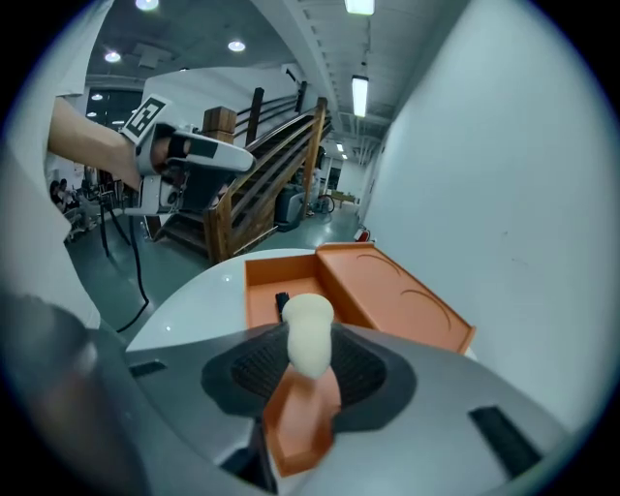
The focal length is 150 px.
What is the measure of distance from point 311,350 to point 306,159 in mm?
2879

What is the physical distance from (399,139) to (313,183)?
1.929 meters

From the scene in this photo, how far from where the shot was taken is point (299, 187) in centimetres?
223.8

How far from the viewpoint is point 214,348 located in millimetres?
58

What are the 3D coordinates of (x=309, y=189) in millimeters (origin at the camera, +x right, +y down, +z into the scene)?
(-27, -1176, 2693)

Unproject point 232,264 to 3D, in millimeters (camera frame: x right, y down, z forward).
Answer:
(-165, 31, 287)

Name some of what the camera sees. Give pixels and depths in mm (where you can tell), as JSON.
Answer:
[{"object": "brush", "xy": [308, 334]}, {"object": "box", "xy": [263, 284], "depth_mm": 248}]

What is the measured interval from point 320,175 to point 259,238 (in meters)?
2.165

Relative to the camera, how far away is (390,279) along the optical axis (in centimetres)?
21.4

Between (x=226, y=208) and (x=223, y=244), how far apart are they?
28.0cm

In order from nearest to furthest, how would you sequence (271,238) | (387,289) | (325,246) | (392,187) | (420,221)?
(387,289), (325,246), (420,221), (392,187), (271,238)

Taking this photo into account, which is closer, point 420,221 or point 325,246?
point 325,246

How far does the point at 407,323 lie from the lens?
5.59 inches

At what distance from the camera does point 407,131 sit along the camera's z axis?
1.084 m

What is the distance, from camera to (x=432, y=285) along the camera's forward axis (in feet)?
1.399

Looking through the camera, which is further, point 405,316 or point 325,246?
point 325,246

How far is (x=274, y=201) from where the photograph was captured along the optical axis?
1904mm

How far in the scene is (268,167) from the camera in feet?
4.897
